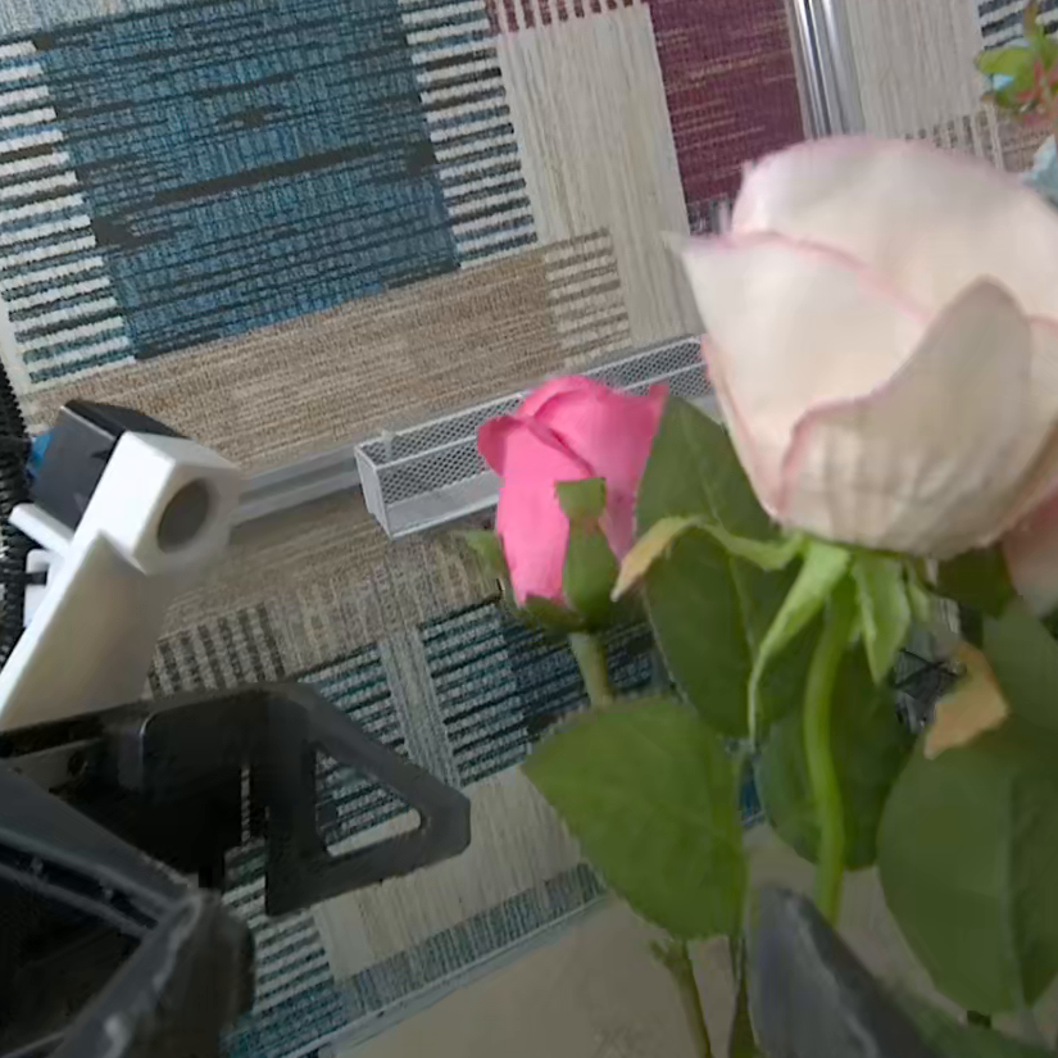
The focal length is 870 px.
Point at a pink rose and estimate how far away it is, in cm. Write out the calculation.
Location: (577, 431)
Endpoints: (546, 598), (577, 376)
Span in pixels = √((577 − 546)² + (598 − 376)²) = 224 px
Real span ≈ 5.1 cm
Depth = focal length × real span / span in pixels = 870 × 5.1 / 224 = 19.8 cm
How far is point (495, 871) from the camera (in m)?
0.760
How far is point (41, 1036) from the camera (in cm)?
17.9
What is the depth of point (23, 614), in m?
0.253
